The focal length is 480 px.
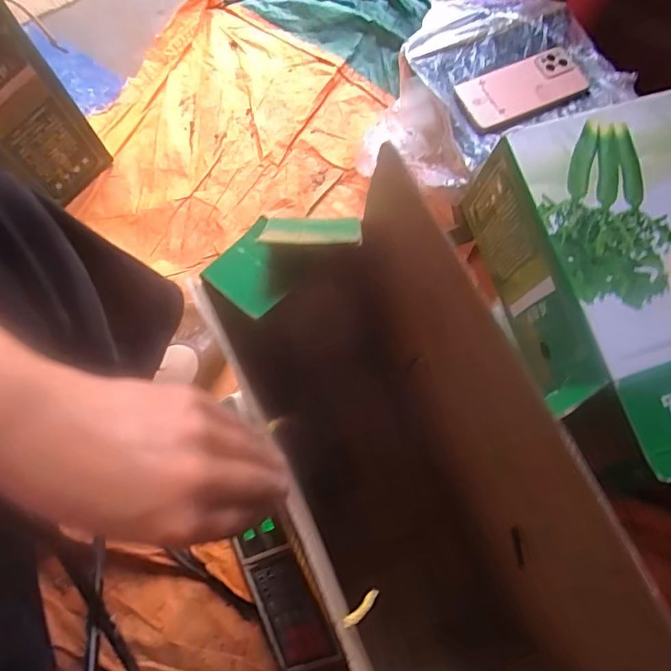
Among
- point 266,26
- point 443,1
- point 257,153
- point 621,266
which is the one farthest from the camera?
point 266,26

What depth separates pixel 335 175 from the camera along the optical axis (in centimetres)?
78.4

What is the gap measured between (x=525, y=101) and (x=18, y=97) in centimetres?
62.0

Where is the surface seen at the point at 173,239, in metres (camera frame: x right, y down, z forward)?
(-0.247, -0.146, 0.732)

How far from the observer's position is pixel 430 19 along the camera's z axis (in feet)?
2.153

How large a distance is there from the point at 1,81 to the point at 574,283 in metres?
0.654

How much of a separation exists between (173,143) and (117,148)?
9.1 centimetres

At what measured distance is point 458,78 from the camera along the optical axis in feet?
2.084

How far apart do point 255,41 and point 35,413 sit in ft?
2.835

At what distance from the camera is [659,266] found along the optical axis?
454 mm

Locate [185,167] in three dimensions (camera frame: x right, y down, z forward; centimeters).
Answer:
(-24.1, -27.1, 77.4)

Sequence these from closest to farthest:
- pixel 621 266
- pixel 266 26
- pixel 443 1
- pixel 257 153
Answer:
pixel 621 266 < pixel 443 1 < pixel 257 153 < pixel 266 26

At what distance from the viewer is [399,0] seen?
2.823ft

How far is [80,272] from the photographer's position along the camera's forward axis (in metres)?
0.345

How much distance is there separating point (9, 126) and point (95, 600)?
56.4 centimetres

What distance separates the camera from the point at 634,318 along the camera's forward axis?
43.8 centimetres

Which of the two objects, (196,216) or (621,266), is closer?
(621,266)

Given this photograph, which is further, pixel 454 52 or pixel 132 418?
pixel 454 52

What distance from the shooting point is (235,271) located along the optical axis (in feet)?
1.084

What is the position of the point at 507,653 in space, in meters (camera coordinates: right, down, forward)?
(0.131, 0.242, 0.366)

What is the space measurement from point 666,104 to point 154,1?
2.799 ft

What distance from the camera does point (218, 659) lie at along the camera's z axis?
0.586 m

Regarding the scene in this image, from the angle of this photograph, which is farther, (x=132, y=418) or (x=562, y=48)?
(x=562, y=48)
